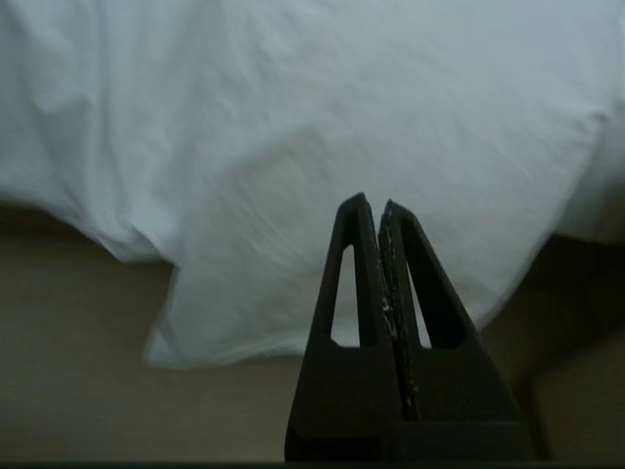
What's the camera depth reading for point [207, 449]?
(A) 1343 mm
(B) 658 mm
B
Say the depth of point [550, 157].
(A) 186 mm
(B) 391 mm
B
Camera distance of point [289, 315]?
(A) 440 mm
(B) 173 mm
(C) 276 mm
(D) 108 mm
A
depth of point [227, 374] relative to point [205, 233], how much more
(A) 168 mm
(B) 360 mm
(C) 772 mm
B
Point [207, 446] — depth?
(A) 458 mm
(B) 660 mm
B
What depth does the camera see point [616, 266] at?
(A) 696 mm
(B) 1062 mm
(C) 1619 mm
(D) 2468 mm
B
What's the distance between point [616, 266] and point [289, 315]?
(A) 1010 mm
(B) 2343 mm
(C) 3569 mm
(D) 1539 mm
A
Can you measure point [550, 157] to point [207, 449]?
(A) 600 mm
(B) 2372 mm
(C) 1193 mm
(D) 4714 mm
A
